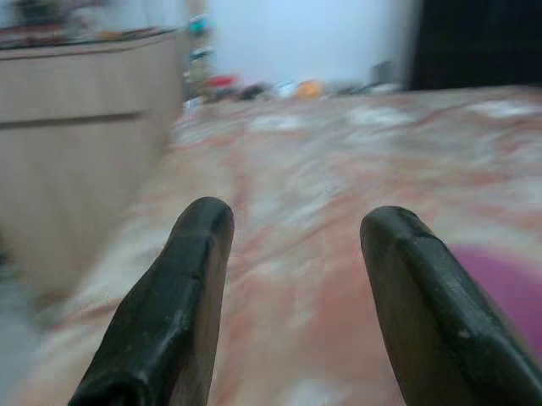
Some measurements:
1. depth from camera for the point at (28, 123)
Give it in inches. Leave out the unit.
35.3
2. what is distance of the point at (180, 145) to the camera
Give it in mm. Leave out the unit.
635
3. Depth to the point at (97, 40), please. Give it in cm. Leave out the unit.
84.4
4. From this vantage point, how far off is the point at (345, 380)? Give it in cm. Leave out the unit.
21.6
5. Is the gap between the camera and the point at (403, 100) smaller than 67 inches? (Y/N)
Y
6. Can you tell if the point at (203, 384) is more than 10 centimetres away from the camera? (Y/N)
N
